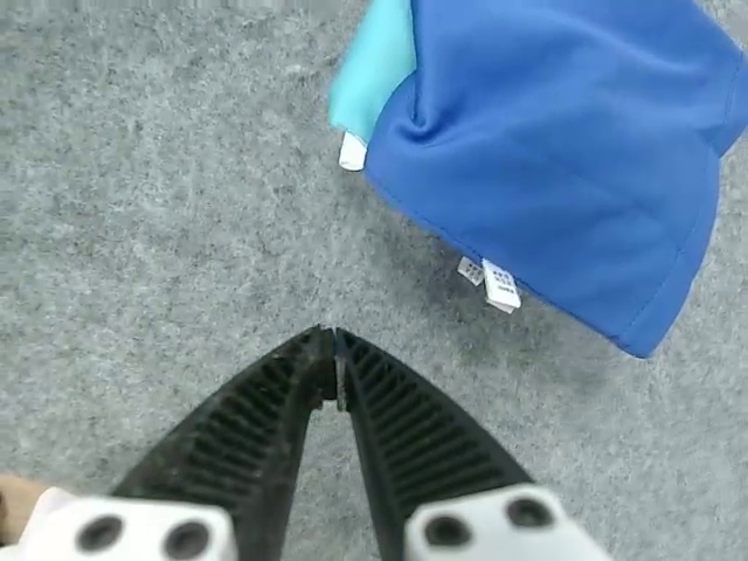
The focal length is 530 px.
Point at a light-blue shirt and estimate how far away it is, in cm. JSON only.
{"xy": [381, 64], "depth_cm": 20.2}
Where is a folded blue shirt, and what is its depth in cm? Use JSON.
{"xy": [560, 140], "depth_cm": 20.1}
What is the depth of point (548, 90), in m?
0.200
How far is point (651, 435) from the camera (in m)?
0.327
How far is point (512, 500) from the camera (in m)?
0.080
